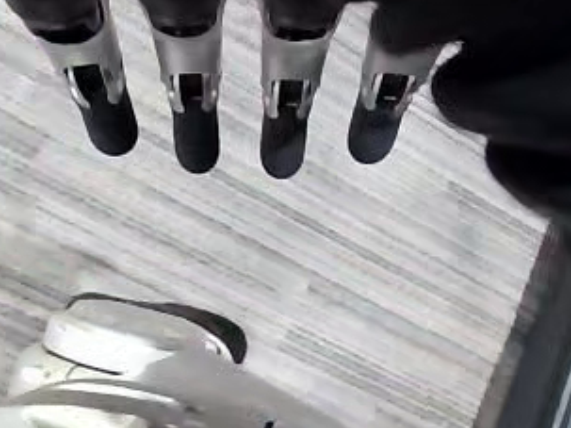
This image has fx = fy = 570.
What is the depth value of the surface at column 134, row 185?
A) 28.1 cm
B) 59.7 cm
B) 59.7 cm
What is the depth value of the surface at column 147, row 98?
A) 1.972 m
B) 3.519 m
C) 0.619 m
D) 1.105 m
C) 0.619 m
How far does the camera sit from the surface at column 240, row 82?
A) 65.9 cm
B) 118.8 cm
A) 65.9 cm
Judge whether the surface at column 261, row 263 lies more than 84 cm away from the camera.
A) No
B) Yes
A) No
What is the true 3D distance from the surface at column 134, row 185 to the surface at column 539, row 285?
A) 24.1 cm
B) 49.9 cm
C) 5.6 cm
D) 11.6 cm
B) 49.9 cm
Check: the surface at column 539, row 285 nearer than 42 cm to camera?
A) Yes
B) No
B) No
